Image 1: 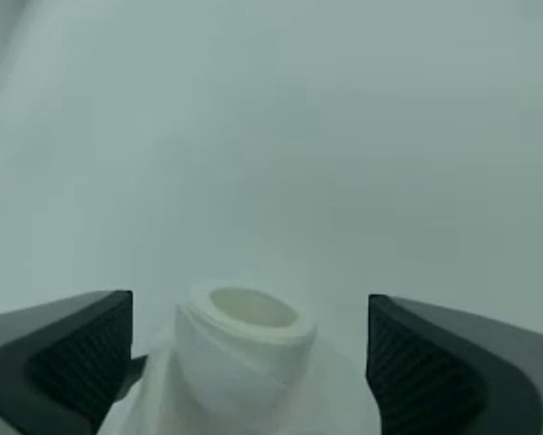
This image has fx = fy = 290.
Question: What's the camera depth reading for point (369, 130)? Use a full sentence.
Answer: From where the picture was taken, point (369, 130) is about 6.2 inches away.

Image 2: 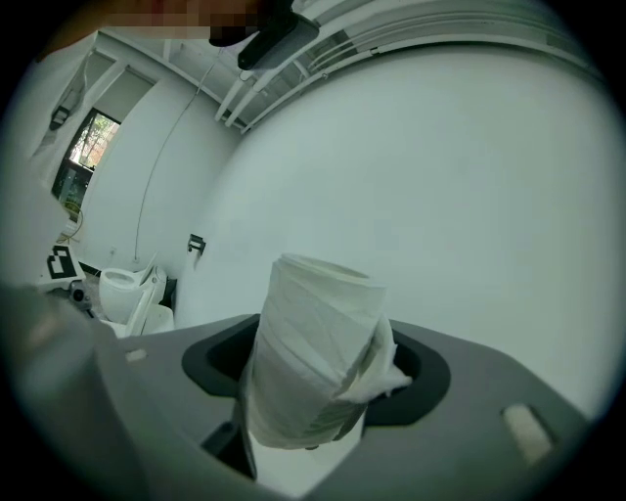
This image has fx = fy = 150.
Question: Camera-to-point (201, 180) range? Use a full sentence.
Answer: The estimated depth of point (201, 180) from the camera is 64.6 inches.

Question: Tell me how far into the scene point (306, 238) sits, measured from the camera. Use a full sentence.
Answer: Point (306, 238) has a depth from the camera of 14.0 inches.

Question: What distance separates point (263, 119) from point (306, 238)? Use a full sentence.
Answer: Point (263, 119) and point (306, 238) sit about 85.4 inches from each other.

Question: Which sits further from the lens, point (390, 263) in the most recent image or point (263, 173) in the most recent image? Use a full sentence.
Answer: Between point (263, 173) in the most recent image and point (390, 263) in the most recent image, the more distant from the lens is point (263, 173) in the most recent image.

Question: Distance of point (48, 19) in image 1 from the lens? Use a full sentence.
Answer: In camera coordinates, point (48, 19) in image 1 has a depth of 24.5 inches.

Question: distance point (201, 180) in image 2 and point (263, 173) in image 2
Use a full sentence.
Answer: From point (201, 180) in image 2 to point (263, 173) in image 2 it is 67.1 inches.

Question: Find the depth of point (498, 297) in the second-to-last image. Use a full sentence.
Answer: Relative to the camera, point (498, 297) in the second-to-last image sits at a depth of 4.8 inches.

